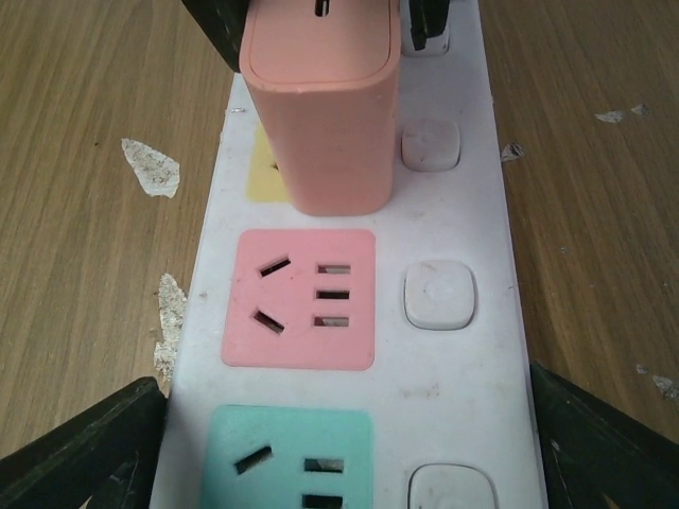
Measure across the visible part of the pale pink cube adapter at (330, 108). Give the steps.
Actual size ~ 2.4 cm
Opposite edges: (257, 108), (396, 108)
Apparent size = 396 - 257 = 139 px
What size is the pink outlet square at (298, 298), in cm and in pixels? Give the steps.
Actual size ~ 3.3 cm
Opposite edges: (230, 297), (373, 300)
Apparent size = sqrt((373 - 230)**2 + (300 - 297)**2) = 143 px
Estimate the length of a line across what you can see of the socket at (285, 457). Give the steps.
Actual size ~ 3.3 cm
Opposite edges: (206, 457), (371, 457)
Apparent size = 371 - 206 = 165 px
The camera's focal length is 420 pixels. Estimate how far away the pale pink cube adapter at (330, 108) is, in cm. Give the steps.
Distance from the camera = focal length * actual size / apparent size = 420 * 2.4 / 139 = 7.3 cm
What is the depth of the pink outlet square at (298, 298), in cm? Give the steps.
Distance from the camera = focal length * actual size / apparent size = 420 * 3.3 / 143 = 9.7 cm
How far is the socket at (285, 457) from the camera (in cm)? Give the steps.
Distance from the camera = focal length * actual size / apparent size = 420 * 3.3 / 165 = 8.4 cm
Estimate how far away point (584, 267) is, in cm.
12.3
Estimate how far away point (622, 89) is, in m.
0.15
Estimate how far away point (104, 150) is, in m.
0.16
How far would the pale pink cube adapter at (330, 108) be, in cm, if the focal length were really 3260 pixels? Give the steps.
Distance from the camera = focal length * actual size / apparent size = 3260 * 2.4 / 139 = 56.3 cm
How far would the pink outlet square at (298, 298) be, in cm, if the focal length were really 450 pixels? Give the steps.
Distance from the camera = focal length * actual size / apparent size = 450 * 3.3 / 143 = 10.4 cm
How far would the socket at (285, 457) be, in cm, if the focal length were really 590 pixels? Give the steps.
Distance from the camera = focal length * actual size / apparent size = 590 * 3.3 / 165 = 11.8 cm
